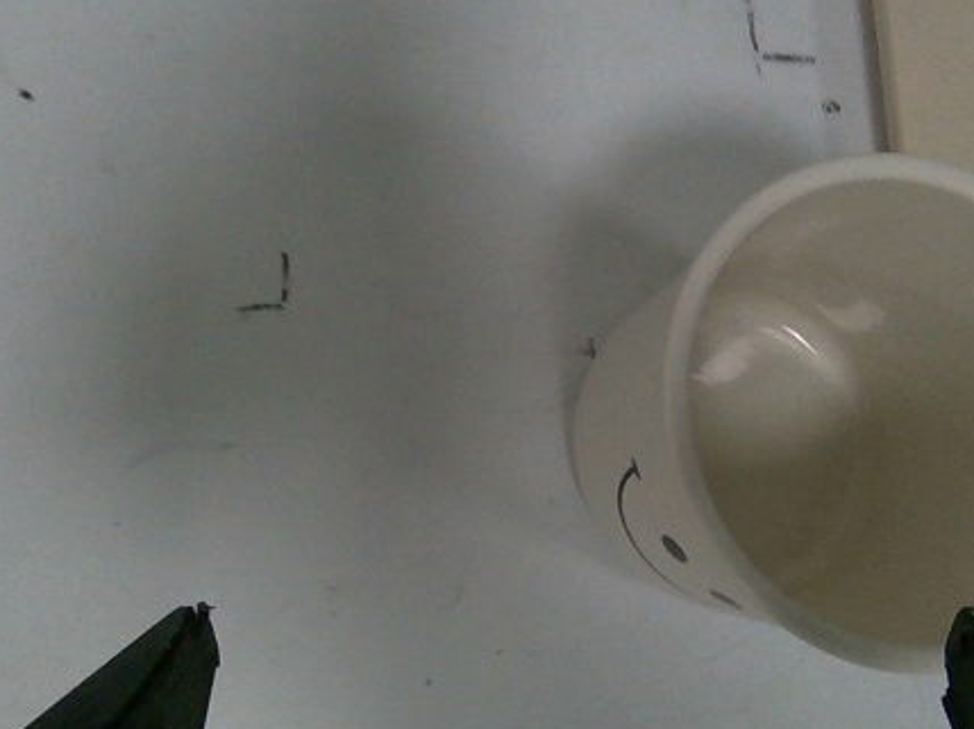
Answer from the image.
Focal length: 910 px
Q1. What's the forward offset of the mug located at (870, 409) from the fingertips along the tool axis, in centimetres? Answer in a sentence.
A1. The along-axis distance from the fingertips to the mug located at (870, 409) works out to 13.1cm.

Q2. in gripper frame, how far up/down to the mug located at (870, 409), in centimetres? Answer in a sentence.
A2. The gripper's vertical error to the mug located at (870, 409), expressed in its own frame, is 5.2cm down.

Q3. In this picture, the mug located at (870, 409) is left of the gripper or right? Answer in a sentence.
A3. The lateral correction needed for the mug located at (870, 409) is to the right.

